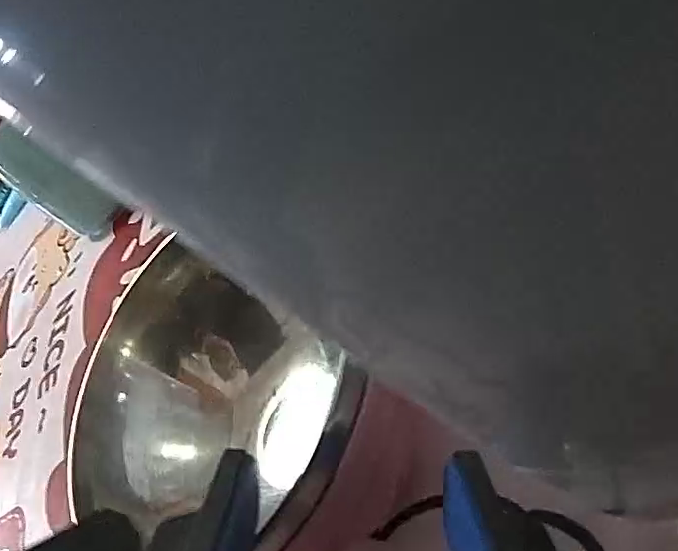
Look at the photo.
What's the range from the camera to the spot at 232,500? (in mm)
Estimated at 106 mm.
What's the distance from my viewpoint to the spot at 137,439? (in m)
About 0.18 m from the camera.
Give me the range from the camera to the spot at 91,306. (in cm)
Close to 41 cm.
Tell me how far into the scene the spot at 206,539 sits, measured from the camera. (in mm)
About 93 mm.
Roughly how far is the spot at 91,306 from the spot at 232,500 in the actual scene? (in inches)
About 13 in, straight-line.
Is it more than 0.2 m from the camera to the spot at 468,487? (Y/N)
N
